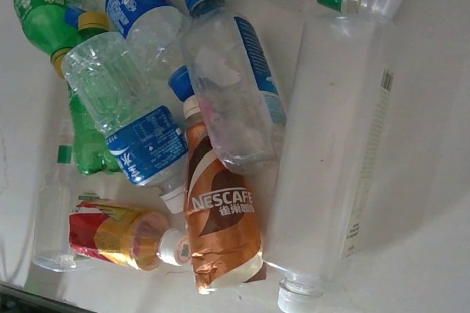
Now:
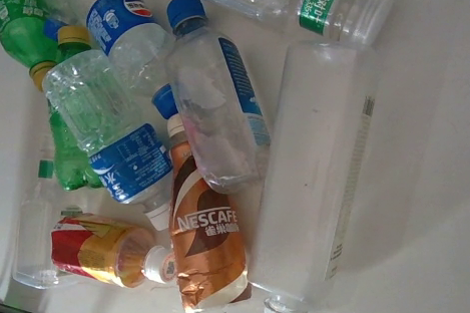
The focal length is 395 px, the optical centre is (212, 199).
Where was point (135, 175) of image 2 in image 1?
[151, 156]
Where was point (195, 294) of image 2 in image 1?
[209, 273]
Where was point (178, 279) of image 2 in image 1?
[193, 259]
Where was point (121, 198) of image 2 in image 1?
[137, 179]
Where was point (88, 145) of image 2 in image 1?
[105, 127]
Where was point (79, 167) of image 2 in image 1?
[98, 150]
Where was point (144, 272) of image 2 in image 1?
[160, 254]
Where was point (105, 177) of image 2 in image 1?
[122, 158]
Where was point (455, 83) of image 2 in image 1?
out of view
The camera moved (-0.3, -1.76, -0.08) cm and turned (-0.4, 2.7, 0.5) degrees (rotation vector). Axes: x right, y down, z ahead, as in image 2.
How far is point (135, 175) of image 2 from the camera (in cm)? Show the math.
Match in image 1: (151, 156)
Lens distortion: small
Without the rotation = (151, 156) rotated by (0.4, -2.7, -0.5) degrees = (131, 153)
Disparity in y = 153 - 175 = -22 px
Pixels from centre = 153 - 199 = -46 px
Depth = (focal length × move down - pixels from centre × move ahead) / disparity = (395 × (-1.76) - (-46) × (-0.08)) / (-22) = (-695.2 - 3.68) / (-22) = -698.88 / (-22) = 31.8 cm
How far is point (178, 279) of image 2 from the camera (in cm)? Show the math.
Match in image 1: (193, 259)
Lens distortion: small
Without the rotation = (193, 259) rotated by (0.4, -2.7, -0.5) degrees = (175, 257)
Disparity in y = 257 - 279 = -22 px
Pixels from centre = 257 - 199 = 58 px
Depth = (focal length × move down - pixels from centre × move ahead) / disparity = (395 × (-1.76) - 58 × (-0.08)) / (-22) = (-695.2 - (-4.64)) / (-22) = -690.56 / (-22) = 31.4 cm
